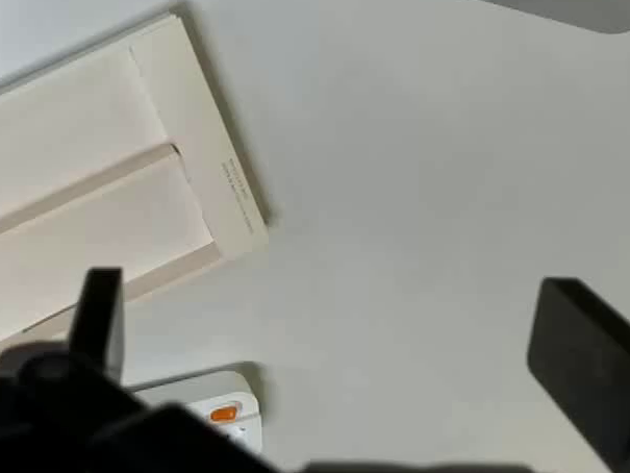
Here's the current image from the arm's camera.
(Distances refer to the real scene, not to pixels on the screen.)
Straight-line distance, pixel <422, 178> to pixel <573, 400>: 19.5 inches.
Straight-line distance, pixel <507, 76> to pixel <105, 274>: 21.1 inches.
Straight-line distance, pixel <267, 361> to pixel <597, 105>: 13.7 inches.
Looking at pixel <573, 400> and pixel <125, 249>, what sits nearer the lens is pixel <573, 400>.
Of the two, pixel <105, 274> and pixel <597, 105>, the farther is pixel <597, 105>.
